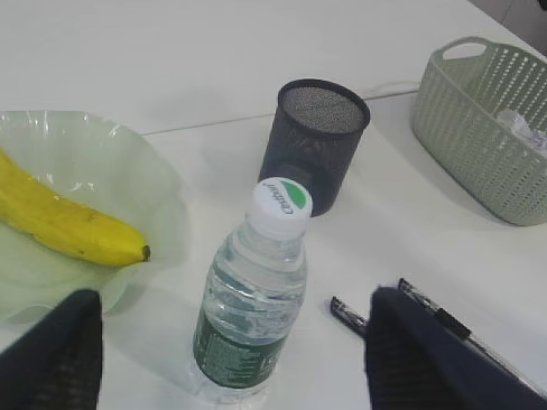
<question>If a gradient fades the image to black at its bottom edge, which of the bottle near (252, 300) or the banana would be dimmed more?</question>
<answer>the bottle</answer>
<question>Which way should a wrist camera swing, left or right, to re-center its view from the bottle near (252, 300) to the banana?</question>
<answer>left</answer>
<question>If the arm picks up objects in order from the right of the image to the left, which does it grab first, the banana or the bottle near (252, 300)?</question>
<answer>the bottle</answer>
